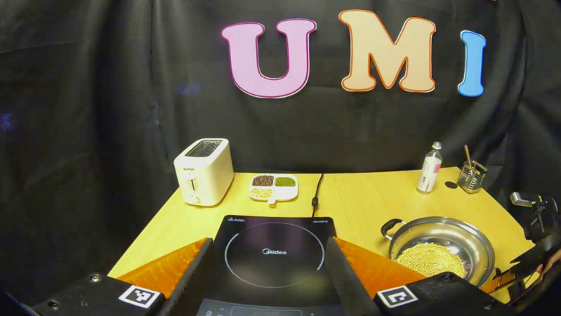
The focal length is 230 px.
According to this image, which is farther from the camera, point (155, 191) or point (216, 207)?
point (155, 191)

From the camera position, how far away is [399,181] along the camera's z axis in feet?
2.369

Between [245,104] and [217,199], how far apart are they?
0.356m

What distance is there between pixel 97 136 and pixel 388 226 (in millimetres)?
848

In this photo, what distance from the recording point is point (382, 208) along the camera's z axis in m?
0.594

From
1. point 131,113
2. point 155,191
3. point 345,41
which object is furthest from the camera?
point 155,191

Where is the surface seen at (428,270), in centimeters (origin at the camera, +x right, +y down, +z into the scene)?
(31.0, 27.3, 33.5)

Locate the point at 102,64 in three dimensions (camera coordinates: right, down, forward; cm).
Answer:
(-55.4, -32.3, 47.6)

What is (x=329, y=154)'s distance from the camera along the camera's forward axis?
0.766 m

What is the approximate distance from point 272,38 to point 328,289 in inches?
29.19

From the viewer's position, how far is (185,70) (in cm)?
67.0

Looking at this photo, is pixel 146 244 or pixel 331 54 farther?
pixel 331 54

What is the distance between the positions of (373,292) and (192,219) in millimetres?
581

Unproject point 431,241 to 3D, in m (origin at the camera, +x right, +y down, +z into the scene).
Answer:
(0.353, 0.228, 0.403)

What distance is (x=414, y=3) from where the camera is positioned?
47.2 centimetres

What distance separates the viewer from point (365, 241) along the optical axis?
1.592 ft

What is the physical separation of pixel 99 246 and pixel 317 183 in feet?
2.550

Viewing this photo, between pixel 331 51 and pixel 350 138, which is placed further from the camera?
pixel 350 138

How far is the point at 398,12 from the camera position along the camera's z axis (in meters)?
0.499

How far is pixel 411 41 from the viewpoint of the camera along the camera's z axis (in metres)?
0.539

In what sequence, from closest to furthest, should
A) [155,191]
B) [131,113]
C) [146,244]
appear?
[146,244], [131,113], [155,191]

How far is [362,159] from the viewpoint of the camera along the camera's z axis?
0.765 meters

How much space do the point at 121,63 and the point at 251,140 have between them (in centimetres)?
56.4
